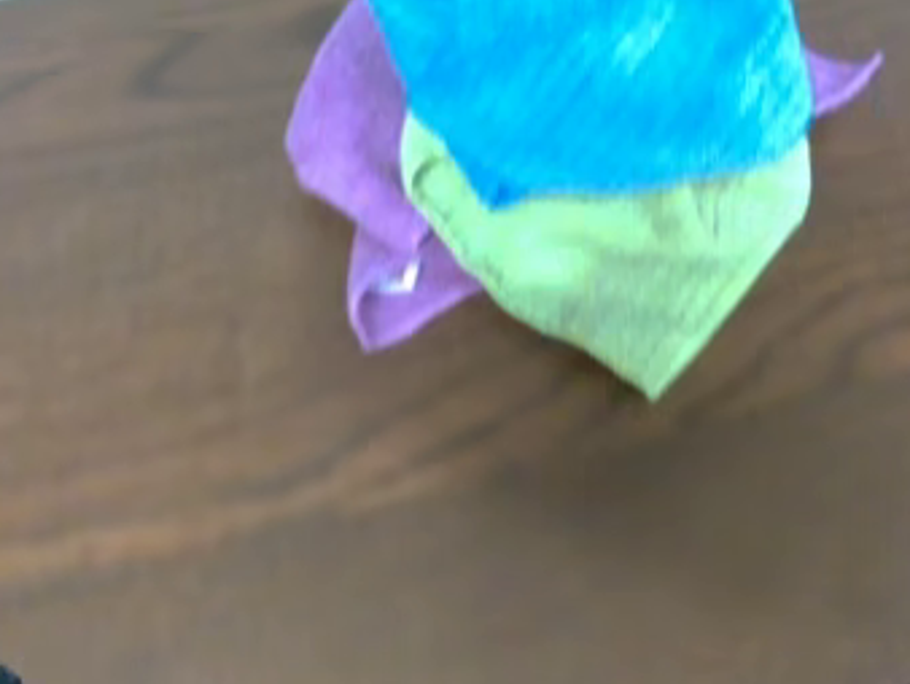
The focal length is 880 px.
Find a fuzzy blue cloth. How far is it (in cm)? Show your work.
Position in the image: (601, 65)
Edges: (402, 76), (806, 76)
Span in the image = 806 - 402 = 404 px
Actual span ≈ 15.1 cm
Depth = focal length · actual span / span in the image = 880 · 15.1 / 404 = 32.9 cm
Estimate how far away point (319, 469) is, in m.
0.355
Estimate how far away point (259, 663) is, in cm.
32.5
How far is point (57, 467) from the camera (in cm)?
36.0
